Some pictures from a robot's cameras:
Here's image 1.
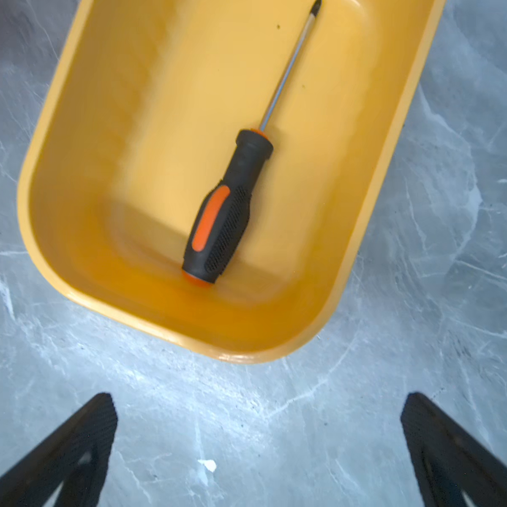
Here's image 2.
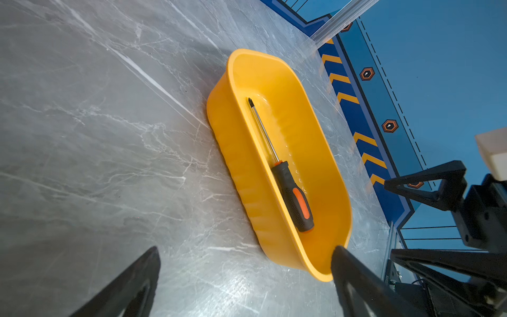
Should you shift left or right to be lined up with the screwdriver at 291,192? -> right
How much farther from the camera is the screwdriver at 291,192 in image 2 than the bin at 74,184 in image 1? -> 85 mm
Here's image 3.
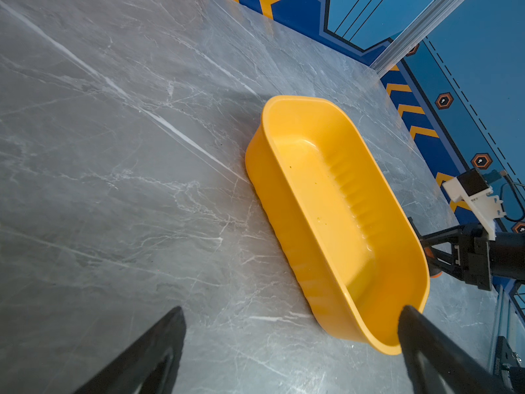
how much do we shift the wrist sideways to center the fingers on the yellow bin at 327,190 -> right 49 mm
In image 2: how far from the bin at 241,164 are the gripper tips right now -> 104 mm
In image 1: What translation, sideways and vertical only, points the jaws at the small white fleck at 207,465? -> left 41 mm; down 138 mm
